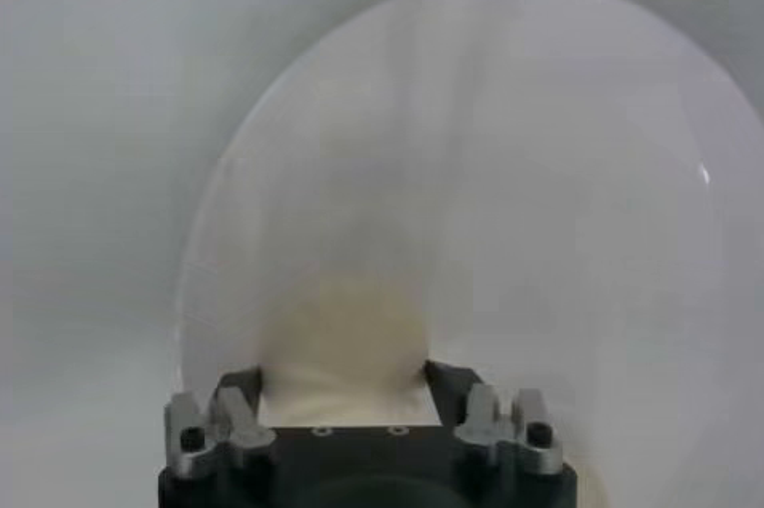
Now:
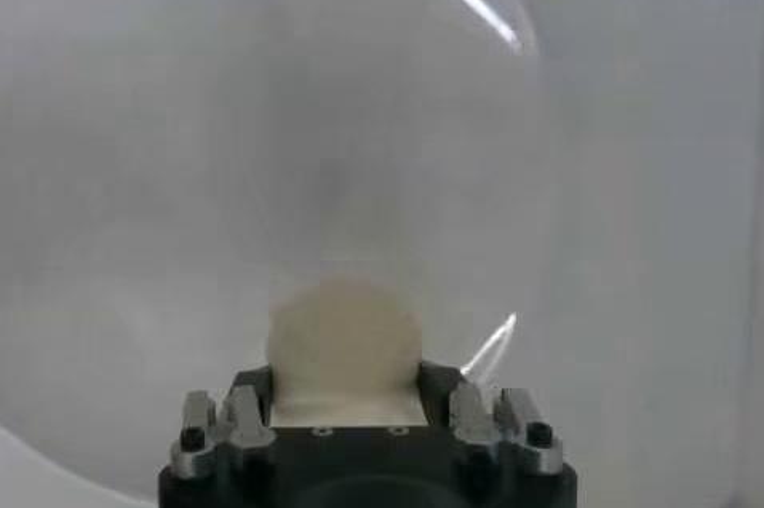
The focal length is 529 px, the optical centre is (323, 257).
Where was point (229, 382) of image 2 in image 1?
out of view
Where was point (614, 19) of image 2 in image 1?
out of view
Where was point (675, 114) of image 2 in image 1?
out of view
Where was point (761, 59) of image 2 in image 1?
out of view
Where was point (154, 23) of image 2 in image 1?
[423, 173]
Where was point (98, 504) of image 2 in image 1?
out of view
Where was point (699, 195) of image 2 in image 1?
out of view
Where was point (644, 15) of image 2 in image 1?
out of view
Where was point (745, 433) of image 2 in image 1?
out of view
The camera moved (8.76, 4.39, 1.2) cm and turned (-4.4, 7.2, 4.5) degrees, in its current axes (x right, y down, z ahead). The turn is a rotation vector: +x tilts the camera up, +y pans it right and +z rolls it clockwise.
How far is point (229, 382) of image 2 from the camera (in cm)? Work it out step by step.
Same point in image 1: out of view, so can't triangulate
Depth ≈ 26.6 cm
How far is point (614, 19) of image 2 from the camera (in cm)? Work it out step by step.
Same point in image 1: out of view, so can't triangulate
Depth ≈ 31.2 cm
